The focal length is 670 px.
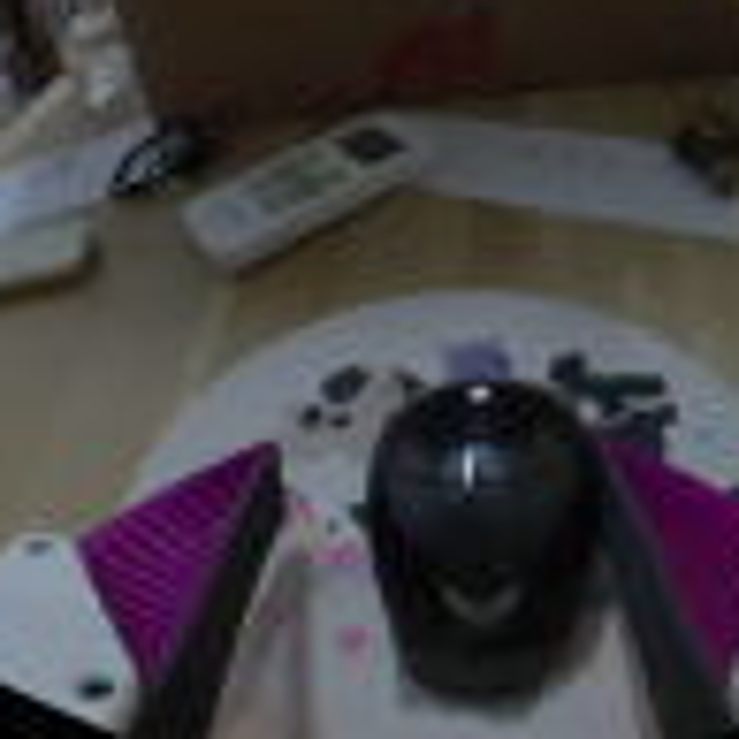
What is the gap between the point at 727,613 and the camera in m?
0.089

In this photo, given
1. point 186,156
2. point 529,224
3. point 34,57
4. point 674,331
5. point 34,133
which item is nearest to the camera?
point 674,331

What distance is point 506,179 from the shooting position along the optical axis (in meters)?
0.334

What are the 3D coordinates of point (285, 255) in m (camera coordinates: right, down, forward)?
(-0.041, -0.055, 0.323)

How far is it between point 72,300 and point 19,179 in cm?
17.7

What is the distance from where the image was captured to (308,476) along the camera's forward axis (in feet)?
0.767

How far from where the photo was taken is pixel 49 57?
2.131 metres

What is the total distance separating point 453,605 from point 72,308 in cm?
25.5

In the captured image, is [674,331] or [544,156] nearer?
[674,331]

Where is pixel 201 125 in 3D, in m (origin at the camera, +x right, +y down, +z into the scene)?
(-0.115, -0.158, 0.415)

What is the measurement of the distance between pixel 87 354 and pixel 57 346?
2.1 centimetres

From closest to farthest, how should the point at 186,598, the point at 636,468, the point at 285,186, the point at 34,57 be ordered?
the point at 186,598, the point at 636,468, the point at 285,186, the point at 34,57

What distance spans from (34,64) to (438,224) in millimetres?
2506

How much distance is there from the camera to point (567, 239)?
0.296m

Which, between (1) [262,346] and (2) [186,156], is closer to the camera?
(1) [262,346]

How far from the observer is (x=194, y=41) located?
0.367m

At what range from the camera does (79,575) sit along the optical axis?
10.1 centimetres

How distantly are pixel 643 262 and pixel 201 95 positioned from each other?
29.3 centimetres

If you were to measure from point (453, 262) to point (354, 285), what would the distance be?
1.82 inches

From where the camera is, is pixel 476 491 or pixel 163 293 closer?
pixel 476 491

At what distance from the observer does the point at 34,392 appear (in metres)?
0.284

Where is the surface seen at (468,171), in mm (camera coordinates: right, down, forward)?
(53, -105, 343)

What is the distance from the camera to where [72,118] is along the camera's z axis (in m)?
0.487
